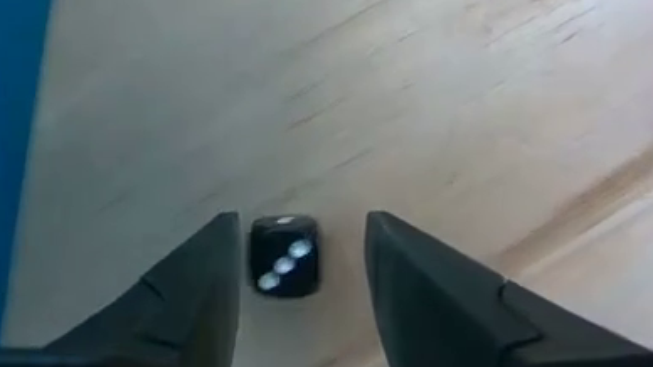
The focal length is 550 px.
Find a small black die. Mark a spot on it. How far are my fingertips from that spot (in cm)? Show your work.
Where the fingertips would meet: at (306, 231), depth ≈ 11.0 cm
Small black die: at (281, 246), depth ≈ 10.9 cm
Ahead = object depth − fingertip depth = 10.9 − 11.0 = -0.1 cm
Right of the fingertips ≈ -0.5 cm
Down from the fingertips ≈ 0.3 cm
Straight-line distance = √(ahead² + right² + down²) = √((-0.1)² + (-0.5)² + 0.3²) = 0.6 cm
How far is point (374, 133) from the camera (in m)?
0.11
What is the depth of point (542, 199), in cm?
10.9
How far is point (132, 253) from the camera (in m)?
0.12
